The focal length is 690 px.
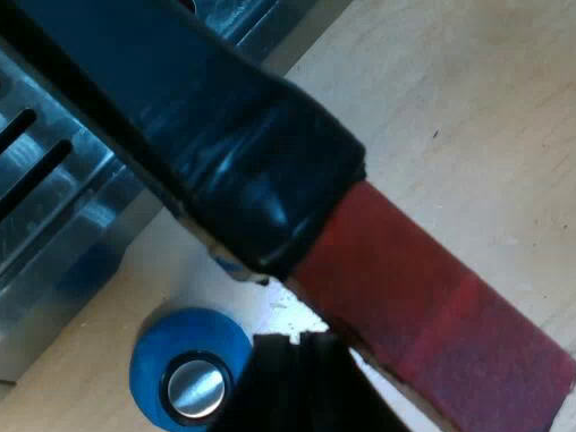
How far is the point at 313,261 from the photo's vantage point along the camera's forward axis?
0.319ft

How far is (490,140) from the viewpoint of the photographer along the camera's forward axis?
332 mm

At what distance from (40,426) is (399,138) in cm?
19.9

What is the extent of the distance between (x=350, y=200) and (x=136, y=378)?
0.631 ft

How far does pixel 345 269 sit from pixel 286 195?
14 mm

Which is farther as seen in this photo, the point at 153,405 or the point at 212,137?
the point at 153,405

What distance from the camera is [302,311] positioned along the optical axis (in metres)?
0.302

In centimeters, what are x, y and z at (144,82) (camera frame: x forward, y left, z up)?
(9.9, 2.1, 1.9)

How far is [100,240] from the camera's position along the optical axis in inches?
9.92

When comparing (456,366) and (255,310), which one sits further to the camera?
(255,310)

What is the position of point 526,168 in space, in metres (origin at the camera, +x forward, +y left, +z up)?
(0.333, -0.115, 0.023)

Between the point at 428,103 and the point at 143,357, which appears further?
the point at 428,103

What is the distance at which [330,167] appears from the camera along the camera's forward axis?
0.098 metres

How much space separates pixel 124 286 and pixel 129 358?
3.0 cm

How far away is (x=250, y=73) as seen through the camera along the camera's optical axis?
101mm

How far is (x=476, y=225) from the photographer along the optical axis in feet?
1.062

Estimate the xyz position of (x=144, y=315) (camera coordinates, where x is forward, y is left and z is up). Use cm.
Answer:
(28.9, 6.0, -4.2)

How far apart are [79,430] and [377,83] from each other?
20.1cm

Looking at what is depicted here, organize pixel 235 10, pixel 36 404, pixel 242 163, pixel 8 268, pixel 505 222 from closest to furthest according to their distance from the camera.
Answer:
1. pixel 242 163
2. pixel 8 268
3. pixel 235 10
4. pixel 36 404
5. pixel 505 222

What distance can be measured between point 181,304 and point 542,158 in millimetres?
186

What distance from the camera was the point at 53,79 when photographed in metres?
0.102

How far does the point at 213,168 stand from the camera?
97 mm

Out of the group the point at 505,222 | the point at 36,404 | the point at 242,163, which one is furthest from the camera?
the point at 505,222
